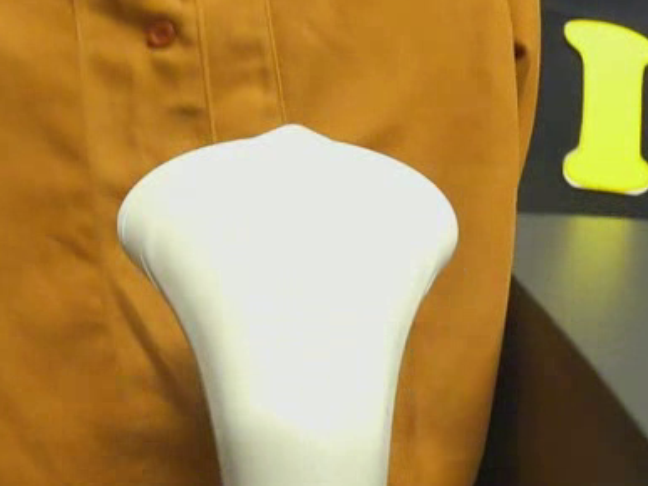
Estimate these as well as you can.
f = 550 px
* **sensor-to-point at (x=342, y=12) distance:** 24.7 centimetres.
* **camera depth of the point at (x=329, y=47):** 25.1 centimetres.
* **the point at (x=196, y=44) depth value:** 24.4 centimetres.
* **dist the point at (x=342, y=12) to the point at (x=111, y=315):** 20.9 centimetres.
* **camera-to-point at (x=375, y=2) distance:** 24.7 centimetres.
* **the point at (x=10, y=438) camera distance:** 26.2 centimetres.
* **the point at (x=111, y=315) depth estimate:** 26.6 centimetres.
